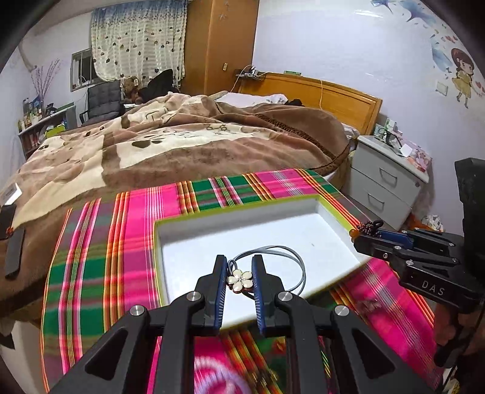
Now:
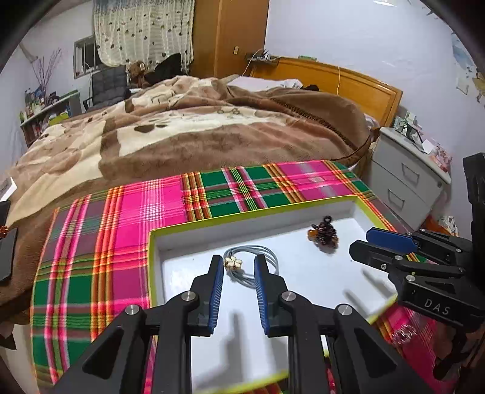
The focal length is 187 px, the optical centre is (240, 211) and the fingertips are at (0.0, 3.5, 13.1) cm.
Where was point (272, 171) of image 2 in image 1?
[250, 178]
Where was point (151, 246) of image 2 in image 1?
[155, 235]
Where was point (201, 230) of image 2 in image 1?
[193, 220]
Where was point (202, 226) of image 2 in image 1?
[194, 217]
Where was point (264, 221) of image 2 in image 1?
[241, 214]
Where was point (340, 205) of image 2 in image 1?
[304, 203]
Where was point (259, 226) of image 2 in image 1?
[236, 218]
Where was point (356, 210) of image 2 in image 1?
[319, 207]
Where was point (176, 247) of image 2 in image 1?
[174, 234]
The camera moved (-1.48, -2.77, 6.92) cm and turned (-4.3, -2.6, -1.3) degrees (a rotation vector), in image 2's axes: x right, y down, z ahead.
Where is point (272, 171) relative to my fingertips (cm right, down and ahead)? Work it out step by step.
Match in image 1: (250, 178)
Lens distortion: too large to triangulate
Depth ≈ 32.0 cm
Right of the camera ≈ 5.7 cm
Down from the camera ≈ -7.2 cm
Offset = (right, down, depth) − fingertips = (5.7, -7.2, 32.0) − (0.0, 3.5, 13.1) = (5.7, -10.7, 18.9) cm
If I closed now, would that point be between the fingertips? no
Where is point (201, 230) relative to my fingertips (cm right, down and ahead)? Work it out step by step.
Match in image 1: (193, 220)
Lens distortion: small
Corrected for the turn = (193, 220) rotated by (4.3, 2.6, 1.3) degrees = (202, 205)
Disparity in y = 205 − 230 = -25 px
Pixels from centre = 205 − 211 = -6 px
Depth = (focal length × move down − pixels from centre × move ahead) ÷ disparity = (187 × (-2.77) − (-6) × 6.92) ÷ (-25) = (-517.99 − (-41.52)) ÷ (-25) = -476.47 ÷ (-25) = 19.1 cm
Right of the camera = (x − centre x) × depth ÷ focal length = (201 − 240) × 19.1 ÷ 187 = -4.0 cm
Down from the camera = (y − centre y) × depth ÷ focal length = (230 − 211) × 19.1 ÷ 187 = 1.9 cm
Offset = (right, down, depth) − fingertips = (-4.0, 1.9, 19.1) − (0.0, 3.5, 13.1) = (-4.0, -1.6, 6.0) cm
If I closed now, would that point be between the fingertips? no
